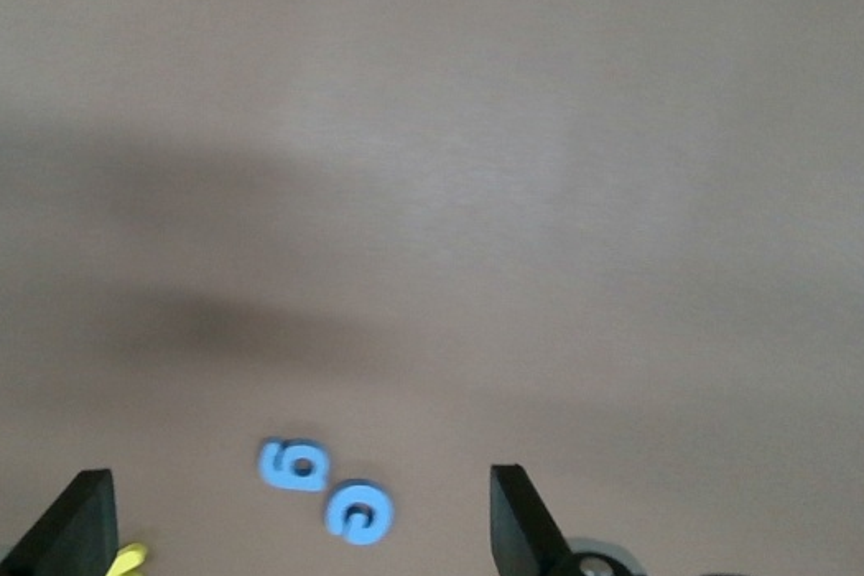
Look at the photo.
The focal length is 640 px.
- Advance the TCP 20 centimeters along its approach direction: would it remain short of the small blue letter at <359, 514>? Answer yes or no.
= No
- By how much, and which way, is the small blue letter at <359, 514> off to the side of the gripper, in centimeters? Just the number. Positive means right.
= +2
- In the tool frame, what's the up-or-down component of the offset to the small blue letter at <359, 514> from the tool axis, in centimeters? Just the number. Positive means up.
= -9
